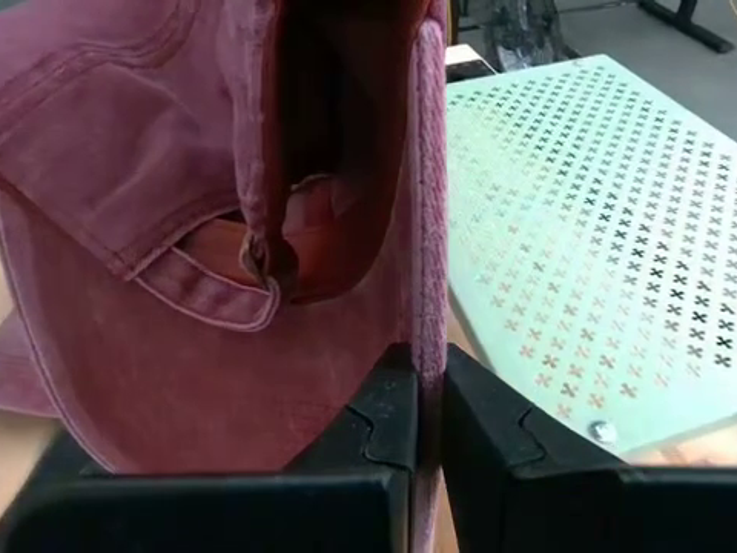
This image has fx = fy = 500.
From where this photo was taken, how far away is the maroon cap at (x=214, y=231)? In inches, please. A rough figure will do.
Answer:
7 in
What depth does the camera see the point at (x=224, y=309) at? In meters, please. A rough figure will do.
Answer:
0.16 m
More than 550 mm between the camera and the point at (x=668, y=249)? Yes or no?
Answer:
no
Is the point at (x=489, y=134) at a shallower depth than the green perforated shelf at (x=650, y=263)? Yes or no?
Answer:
no
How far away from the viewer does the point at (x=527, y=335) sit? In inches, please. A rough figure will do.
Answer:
9 in
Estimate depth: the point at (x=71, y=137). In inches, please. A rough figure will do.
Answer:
6 in
